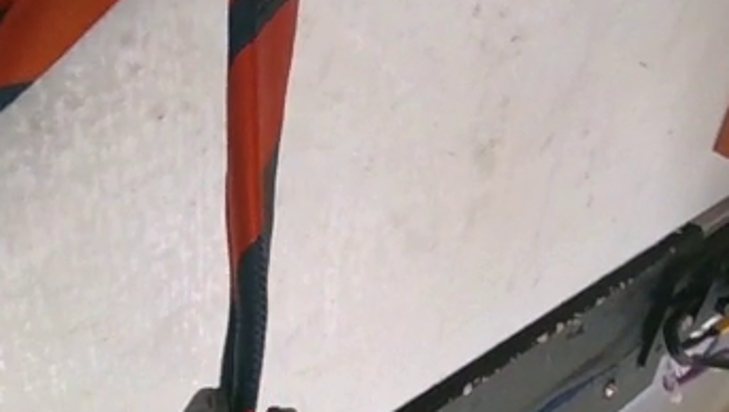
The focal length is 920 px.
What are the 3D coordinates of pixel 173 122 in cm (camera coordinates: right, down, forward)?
(-4.4, -1.9, 20.8)

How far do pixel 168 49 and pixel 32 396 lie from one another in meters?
0.089

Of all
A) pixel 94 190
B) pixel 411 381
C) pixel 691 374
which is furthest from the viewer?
pixel 691 374

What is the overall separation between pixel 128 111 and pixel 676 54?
266 mm

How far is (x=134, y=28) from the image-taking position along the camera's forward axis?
0.189m

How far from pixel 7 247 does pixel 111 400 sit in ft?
0.206

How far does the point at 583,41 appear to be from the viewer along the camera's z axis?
0.331 meters

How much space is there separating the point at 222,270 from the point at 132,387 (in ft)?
0.130

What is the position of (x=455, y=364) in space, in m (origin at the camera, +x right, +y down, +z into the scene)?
(0.036, 0.065, 0.376)

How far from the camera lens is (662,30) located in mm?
371

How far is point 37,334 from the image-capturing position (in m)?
0.204

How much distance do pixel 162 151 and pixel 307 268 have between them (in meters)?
0.076

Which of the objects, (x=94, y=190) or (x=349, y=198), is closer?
(x=94, y=190)

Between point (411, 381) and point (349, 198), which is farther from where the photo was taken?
point (411, 381)

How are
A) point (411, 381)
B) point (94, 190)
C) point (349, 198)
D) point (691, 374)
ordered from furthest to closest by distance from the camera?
point (691, 374) > point (411, 381) > point (349, 198) > point (94, 190)

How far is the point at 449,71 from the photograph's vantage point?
0.279 metres

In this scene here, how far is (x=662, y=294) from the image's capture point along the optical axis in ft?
1.687

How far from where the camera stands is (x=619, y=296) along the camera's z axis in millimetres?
472

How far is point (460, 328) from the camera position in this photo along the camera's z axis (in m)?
0.365

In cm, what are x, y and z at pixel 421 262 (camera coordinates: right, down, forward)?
(1.9, 2.0, 31.9)

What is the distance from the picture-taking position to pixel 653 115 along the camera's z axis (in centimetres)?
40.4

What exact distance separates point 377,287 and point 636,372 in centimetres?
29.5

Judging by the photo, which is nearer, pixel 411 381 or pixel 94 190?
pixel 94 190
